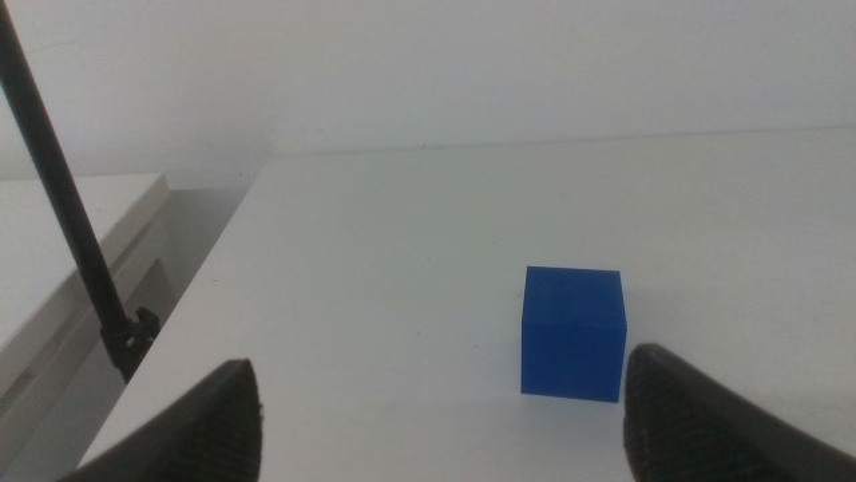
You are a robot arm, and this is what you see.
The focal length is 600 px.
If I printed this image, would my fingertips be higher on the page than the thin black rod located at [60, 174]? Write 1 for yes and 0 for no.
0

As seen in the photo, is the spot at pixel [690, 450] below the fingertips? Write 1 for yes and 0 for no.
1

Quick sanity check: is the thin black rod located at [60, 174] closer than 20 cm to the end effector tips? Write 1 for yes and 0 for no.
0

